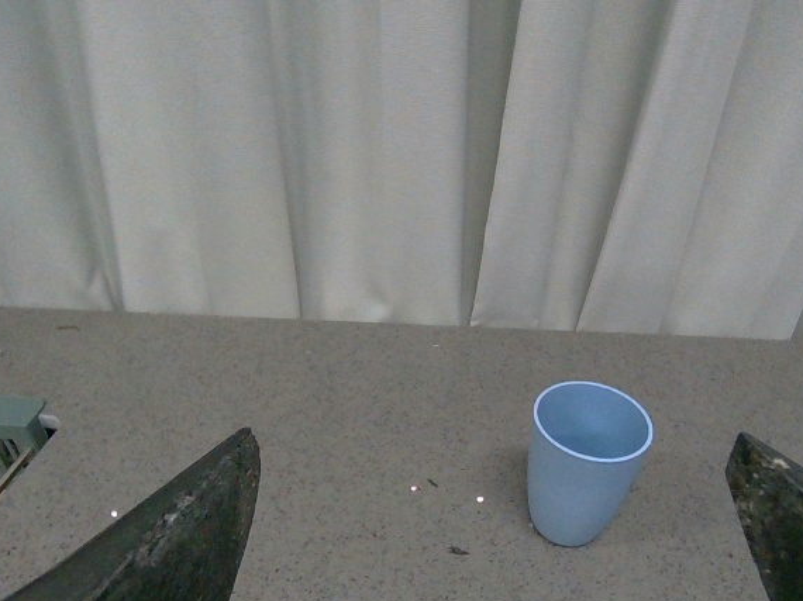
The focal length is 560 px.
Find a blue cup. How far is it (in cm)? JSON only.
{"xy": [588, 459], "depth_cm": 33.7}
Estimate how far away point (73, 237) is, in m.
0.610
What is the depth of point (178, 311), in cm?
65.0
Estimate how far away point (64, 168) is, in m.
0.574
